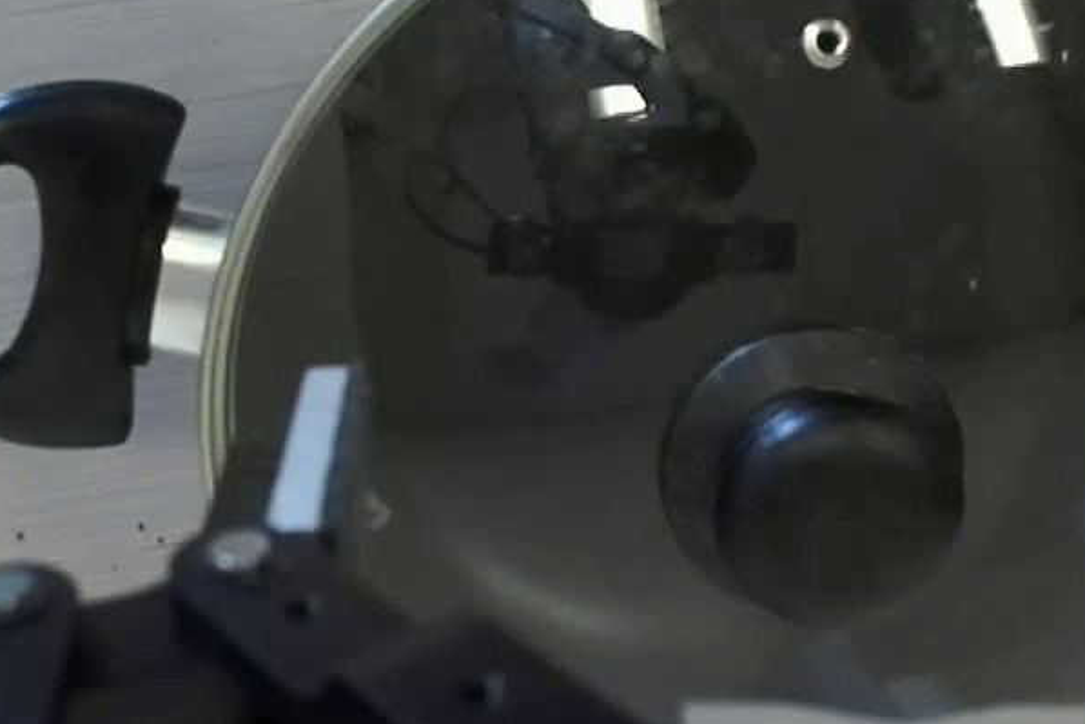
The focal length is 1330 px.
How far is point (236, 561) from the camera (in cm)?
11.3
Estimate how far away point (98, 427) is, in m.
0.300
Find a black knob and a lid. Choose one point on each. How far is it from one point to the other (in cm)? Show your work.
Black knob: pixel (848, 501), depth ≈ 25.5 cm
Lid: pixel (784, 211), depth ≈ 28.1 cm
Offset across the image ≈ 5.7 cm
Depth offset = 28.1 − 25.5 = 2.6 cm
Straight-line distance = √(offset across the image² + depth offset²) = √(5.7² + 2.6²) = 6.3 cm
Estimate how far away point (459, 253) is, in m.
0.287
